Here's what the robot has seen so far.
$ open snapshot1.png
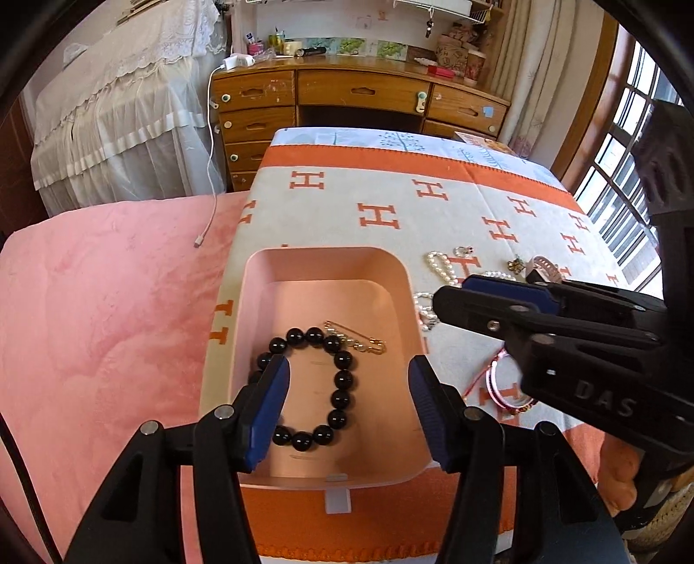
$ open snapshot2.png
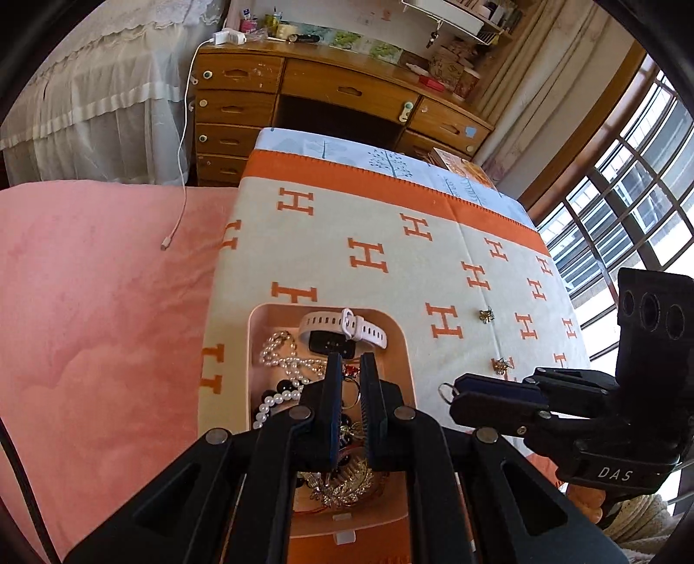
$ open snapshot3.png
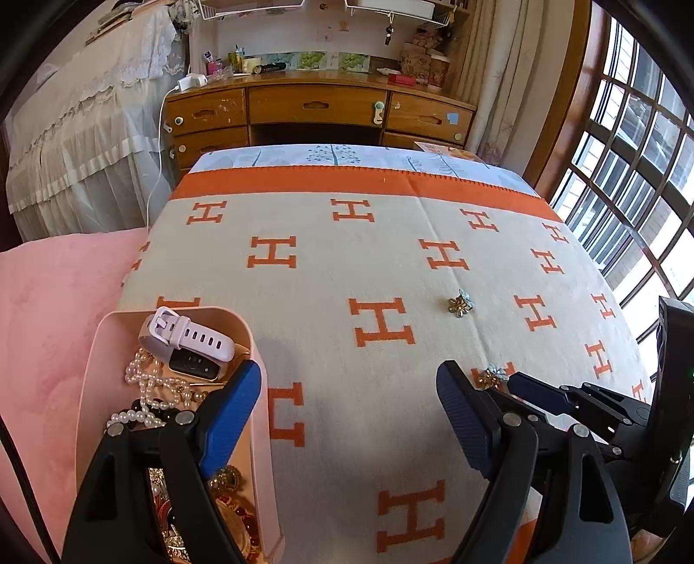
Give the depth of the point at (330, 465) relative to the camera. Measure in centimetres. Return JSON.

{"answer_cm": 14.3}

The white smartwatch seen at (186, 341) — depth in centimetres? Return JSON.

{"answer_cm": 12.9}

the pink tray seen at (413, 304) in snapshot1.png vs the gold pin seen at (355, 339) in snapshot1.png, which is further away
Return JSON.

{"answer": "gold pin"}

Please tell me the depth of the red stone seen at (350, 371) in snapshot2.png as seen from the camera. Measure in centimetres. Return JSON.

{"answer_cm": 23.4}

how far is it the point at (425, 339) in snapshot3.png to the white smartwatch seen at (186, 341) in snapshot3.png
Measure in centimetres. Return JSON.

{"answer_cm": 17.0}

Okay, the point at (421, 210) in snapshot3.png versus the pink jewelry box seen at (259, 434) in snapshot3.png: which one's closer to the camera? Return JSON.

{"answer": "pink jewelry box seen at (259, 434) in snapshot3.png"}

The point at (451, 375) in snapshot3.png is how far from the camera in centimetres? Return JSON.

{"answer_cm": 9.7}

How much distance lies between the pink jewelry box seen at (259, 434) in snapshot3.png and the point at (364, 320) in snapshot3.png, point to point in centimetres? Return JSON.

{"answer_cm": 12.0}

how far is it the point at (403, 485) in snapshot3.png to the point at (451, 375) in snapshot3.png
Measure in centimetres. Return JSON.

{"answer_cm": 9.8}

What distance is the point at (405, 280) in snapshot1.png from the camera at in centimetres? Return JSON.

{"answer_cm": 20.8}

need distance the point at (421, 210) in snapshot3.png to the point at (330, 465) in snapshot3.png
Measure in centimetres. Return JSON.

{"answer_cm": 29.2}

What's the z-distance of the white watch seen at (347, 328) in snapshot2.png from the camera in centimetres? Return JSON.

{"answer_cm": 19.8}

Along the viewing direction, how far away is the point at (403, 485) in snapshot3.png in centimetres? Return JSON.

{"answer_cm": 13.6}

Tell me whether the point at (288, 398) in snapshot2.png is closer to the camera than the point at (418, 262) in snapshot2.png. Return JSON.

{"answer": true}

